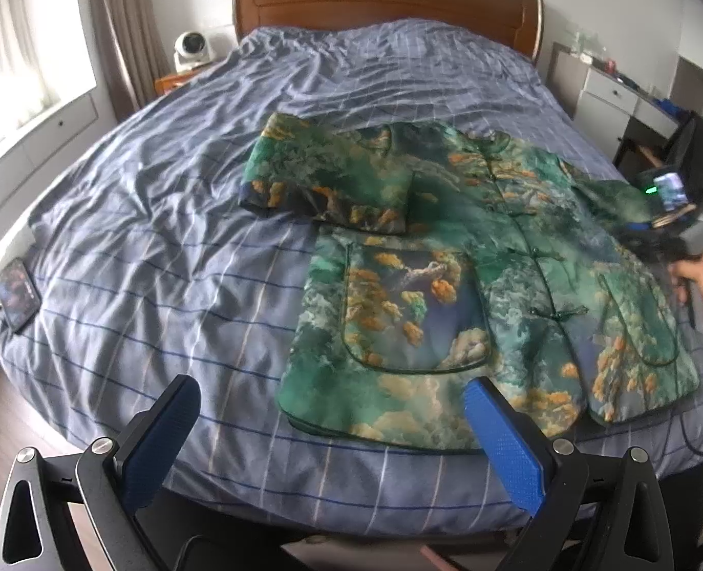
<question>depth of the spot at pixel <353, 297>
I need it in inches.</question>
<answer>approx. 11.4in</answer>
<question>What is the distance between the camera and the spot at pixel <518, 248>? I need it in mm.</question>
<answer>approx. 347mm</answer>
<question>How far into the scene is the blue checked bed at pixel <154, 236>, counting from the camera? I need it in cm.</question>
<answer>approx. 36.3cm</answer>
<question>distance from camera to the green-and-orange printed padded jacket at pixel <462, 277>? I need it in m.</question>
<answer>approx. 0.305m</answer>
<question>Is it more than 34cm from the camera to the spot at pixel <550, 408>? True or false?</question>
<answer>false</answer>
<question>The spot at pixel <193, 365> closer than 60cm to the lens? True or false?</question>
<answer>true</answer>
